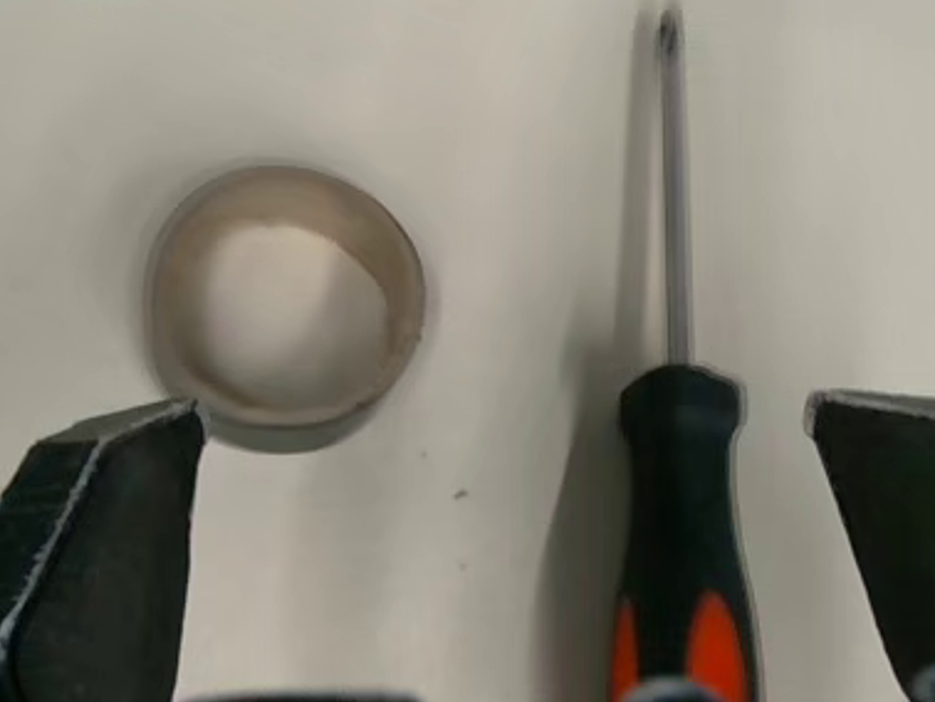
The distance separating the small grey tape roll located at column 253, row 196 and the screwdriver located at column 683, row 616 is roughly 105 millimetres.
A grasp on the small grey tape roll requires a jaw opening of about 49 millimetres.
The small grey tape roll lies at roughly 171 millimetres from the camera.
